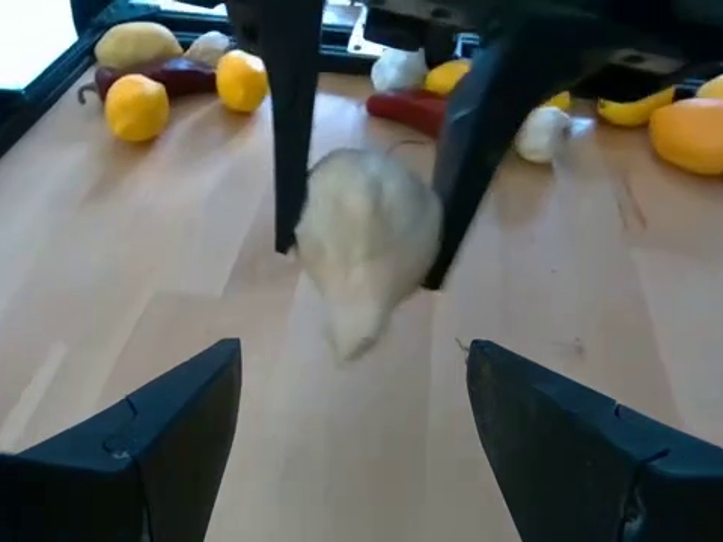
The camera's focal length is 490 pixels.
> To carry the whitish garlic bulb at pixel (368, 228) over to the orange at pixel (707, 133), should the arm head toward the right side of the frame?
yes
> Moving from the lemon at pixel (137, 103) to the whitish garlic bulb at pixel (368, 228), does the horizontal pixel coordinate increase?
yes
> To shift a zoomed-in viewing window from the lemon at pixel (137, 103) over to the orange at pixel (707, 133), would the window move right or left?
right
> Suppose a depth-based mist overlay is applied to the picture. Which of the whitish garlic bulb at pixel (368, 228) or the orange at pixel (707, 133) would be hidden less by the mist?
the whitish garlic bulb
